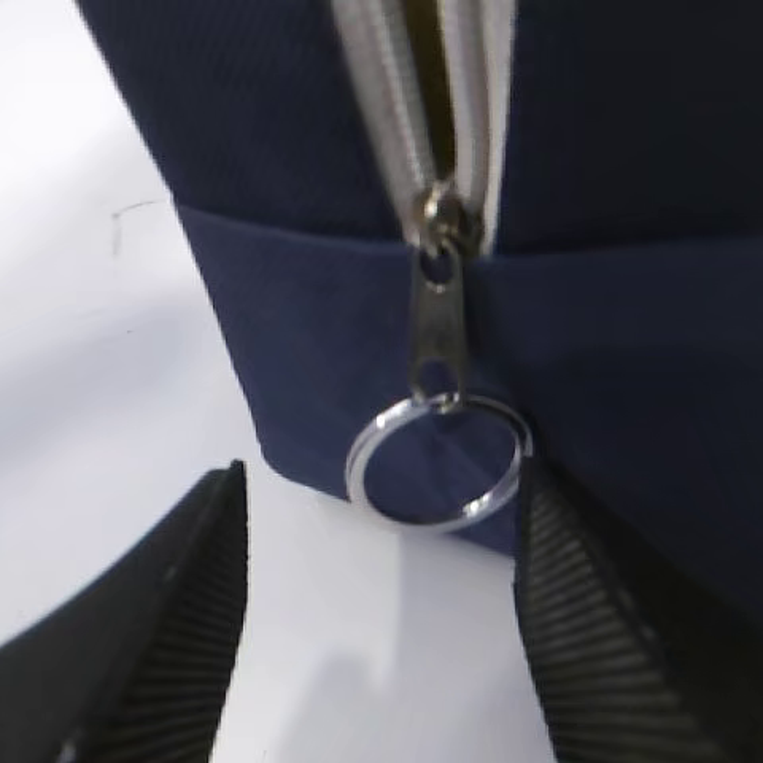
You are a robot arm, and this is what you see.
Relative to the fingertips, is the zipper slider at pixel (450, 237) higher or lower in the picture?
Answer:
higher
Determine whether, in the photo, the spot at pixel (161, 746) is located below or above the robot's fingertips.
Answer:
below
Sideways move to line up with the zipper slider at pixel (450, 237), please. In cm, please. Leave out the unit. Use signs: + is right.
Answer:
1.0
